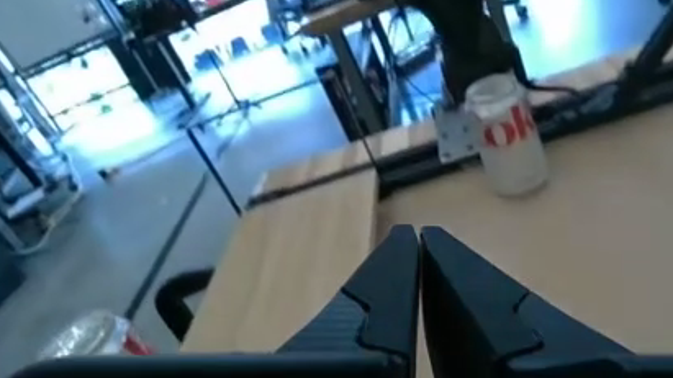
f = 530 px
<question>Distance of point (657, 300) from the lens (mm)?</question>
<answer>approx. 405 millimeters</answer>
<question>Distance of point (631, 74) from the lens (mm)?</question>
<answer>approx. 629 millimeters</answer>
<question>Distance of point (441, 15) from the lens (mm)?</question>
<answer>approx. 473 millimeters</answer>
<question>Distance of point (456, 128) from the lens (mm)?</question>
<answer>approx. 719 millimeters</answer>
